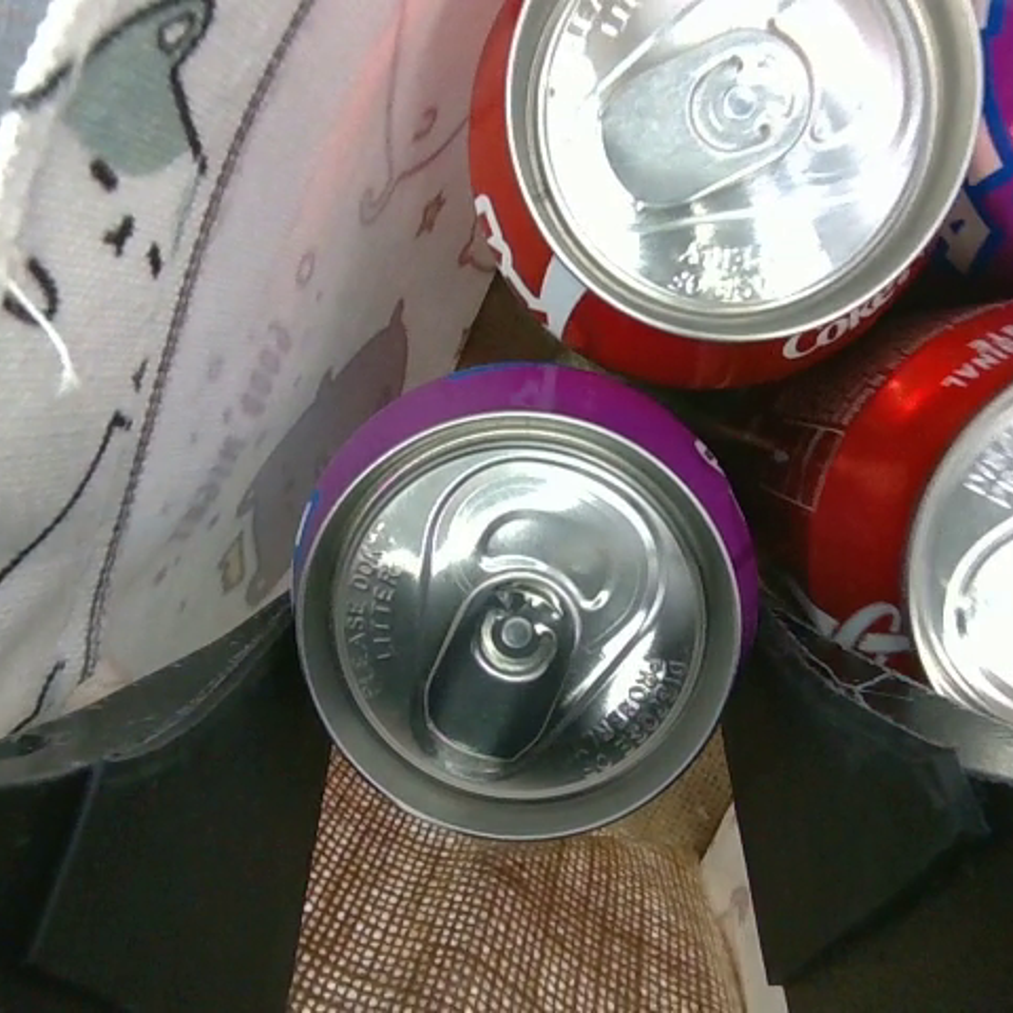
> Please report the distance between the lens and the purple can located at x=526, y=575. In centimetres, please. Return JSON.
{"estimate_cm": 10.0}
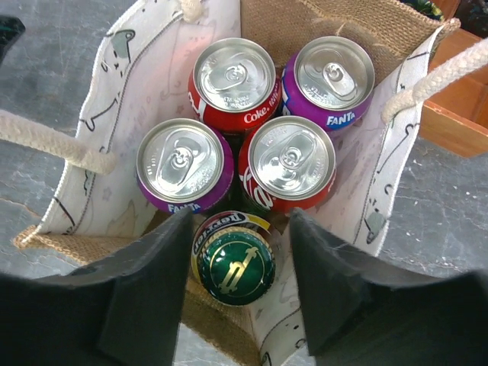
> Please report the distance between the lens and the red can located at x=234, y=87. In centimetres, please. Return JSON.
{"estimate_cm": 19.2}
